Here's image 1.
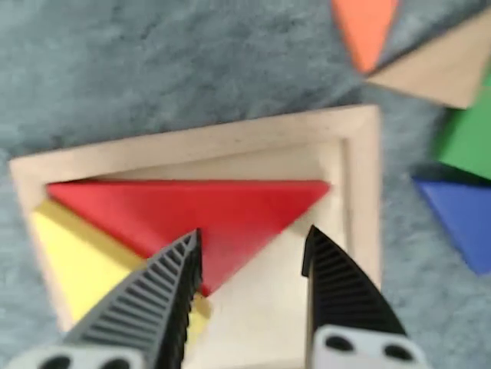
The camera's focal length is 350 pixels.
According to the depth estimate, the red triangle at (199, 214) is 5.0 in from the camera.
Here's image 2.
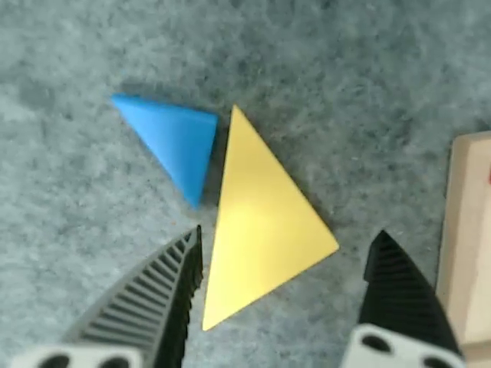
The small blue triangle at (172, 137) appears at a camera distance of 4.6 in.
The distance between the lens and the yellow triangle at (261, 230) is 5.1 in.
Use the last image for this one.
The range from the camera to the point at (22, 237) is 5.3 in.
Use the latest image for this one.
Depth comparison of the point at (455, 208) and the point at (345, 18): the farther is the point at (455, 208).
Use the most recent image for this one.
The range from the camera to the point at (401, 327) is 3.1 in.
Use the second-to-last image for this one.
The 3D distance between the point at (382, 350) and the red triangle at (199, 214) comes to 2.9 in.
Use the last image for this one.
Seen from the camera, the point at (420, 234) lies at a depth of 5.4 in.
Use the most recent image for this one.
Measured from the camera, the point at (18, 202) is 5.1 in away.
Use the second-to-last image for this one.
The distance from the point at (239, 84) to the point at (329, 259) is 2.5 in.
